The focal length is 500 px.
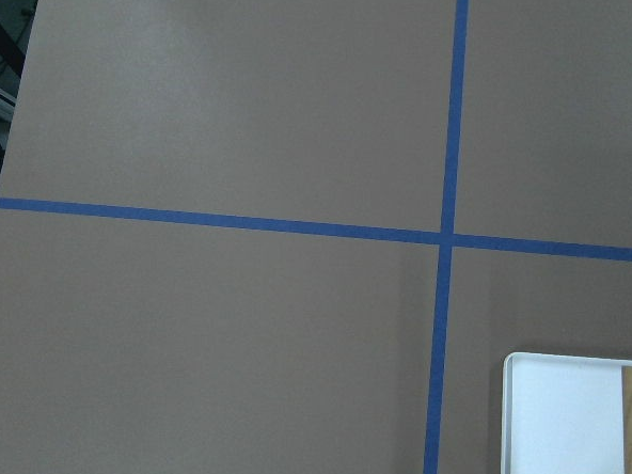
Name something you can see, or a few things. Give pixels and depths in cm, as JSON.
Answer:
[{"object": "tray", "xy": [566, 424], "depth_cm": 35.1}]

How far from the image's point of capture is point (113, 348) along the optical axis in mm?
406

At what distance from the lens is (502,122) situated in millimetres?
400

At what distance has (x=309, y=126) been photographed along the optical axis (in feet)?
1.38

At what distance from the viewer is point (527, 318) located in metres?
0.37

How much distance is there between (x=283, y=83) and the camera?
431mm

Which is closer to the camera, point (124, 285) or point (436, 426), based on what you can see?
point (436, 426)

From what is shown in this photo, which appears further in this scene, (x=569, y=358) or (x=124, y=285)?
(x=124, y=285)

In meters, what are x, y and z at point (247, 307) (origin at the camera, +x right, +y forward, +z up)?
(-0.055, 0.398, -0.057)

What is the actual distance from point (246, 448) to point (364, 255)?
174mm

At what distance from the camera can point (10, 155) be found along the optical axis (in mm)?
453

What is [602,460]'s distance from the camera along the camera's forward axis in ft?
1.13

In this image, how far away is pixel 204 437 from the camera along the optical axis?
0.38 meters

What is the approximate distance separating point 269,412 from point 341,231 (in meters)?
0.15

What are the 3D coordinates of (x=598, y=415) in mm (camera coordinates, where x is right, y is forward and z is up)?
(202, 349, -128)

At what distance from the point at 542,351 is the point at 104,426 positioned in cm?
34.4

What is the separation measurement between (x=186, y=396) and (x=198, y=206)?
15.4cm
